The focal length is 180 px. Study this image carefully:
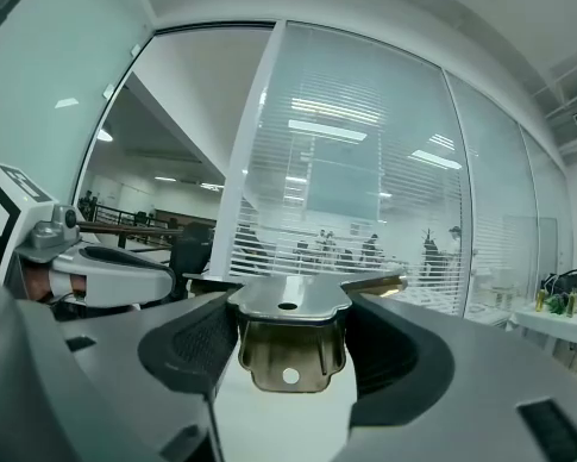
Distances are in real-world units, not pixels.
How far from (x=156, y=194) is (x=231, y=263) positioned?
6.131 m

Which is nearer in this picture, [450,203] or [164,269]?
[164,269]

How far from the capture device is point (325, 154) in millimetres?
638

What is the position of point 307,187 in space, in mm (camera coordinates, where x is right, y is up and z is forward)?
(69, 156, 635)

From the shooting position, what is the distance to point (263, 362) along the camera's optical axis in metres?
0.092

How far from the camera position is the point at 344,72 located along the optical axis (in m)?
0.641

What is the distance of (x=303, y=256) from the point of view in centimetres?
63.2

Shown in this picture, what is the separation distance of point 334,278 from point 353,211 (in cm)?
56.7

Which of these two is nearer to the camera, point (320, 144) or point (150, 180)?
point (320, 144)

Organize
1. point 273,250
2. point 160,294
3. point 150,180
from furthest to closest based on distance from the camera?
point 150,180 → point 273,250 → point 160,294

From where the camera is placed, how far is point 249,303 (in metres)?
0.094

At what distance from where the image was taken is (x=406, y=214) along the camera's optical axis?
0.644 m

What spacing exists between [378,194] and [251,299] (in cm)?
68.2

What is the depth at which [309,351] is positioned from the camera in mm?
90

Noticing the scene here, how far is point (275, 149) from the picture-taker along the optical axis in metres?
0.628

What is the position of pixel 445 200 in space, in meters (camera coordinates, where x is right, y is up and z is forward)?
(0.705, 0.115, 0.648)

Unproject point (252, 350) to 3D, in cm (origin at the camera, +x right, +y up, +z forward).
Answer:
(-1.9, -6.6, 9.1)

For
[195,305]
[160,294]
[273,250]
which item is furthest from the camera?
[273,250]

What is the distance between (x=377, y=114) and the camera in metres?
0.645

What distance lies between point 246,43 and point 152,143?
459.2 centimetres

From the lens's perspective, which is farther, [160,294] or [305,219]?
[305,219]

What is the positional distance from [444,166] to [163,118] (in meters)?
2.402

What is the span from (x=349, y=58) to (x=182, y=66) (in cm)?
185.2
